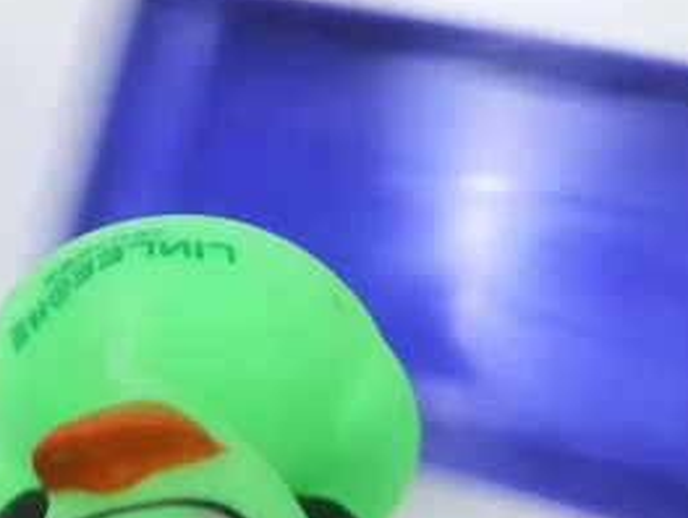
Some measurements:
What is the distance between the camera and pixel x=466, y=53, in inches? It's 13.0 in away.
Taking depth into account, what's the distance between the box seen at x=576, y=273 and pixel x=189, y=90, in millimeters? Somewhere around 142 mm.
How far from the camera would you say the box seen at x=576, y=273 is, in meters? 0.312 m from the camera.
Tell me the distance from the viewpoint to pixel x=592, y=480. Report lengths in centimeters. Approximately 29.7 cm.
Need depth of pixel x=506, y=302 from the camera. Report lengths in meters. It's roughly 0.309 m from the lens.
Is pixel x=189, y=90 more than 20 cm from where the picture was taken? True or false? true
